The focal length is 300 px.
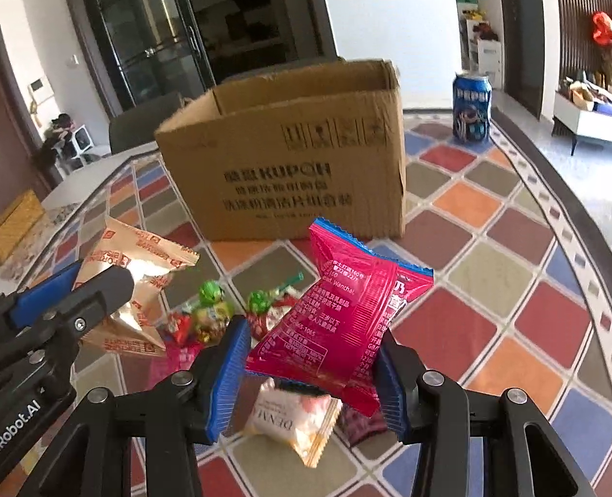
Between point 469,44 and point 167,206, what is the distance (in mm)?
3779

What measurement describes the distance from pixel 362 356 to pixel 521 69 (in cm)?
353.2

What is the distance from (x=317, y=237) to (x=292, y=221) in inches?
7.09

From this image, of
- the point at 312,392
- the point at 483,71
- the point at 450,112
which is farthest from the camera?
the point at 483,71

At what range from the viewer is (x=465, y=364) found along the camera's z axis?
18.5 cm

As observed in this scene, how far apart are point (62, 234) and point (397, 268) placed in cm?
70.6

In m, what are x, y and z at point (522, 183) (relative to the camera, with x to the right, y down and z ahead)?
(0.280, -0.082, 0.305)

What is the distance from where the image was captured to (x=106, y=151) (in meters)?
1.651

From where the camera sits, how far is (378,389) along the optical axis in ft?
0.287

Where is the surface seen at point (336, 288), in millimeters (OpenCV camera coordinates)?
(10, 14, 100)

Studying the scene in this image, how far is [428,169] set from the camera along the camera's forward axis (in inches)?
14.34

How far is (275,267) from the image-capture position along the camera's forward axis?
11.76 inches

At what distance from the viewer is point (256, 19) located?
2.624 metres

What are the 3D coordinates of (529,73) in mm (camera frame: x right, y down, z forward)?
(2204, -1706, 1935)

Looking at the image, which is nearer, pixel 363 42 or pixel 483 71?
pixel 363 42

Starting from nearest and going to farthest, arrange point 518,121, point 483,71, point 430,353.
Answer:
point 430,353, point 518,121, point 483,71

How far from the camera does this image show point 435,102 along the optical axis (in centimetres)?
55.2

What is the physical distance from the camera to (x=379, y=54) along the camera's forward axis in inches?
44.24

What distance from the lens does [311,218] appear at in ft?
0.952

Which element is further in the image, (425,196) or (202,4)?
(202,4)

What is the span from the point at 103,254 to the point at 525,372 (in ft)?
0.920

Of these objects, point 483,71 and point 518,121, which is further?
point 483,71

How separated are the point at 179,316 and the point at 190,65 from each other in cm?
169.4
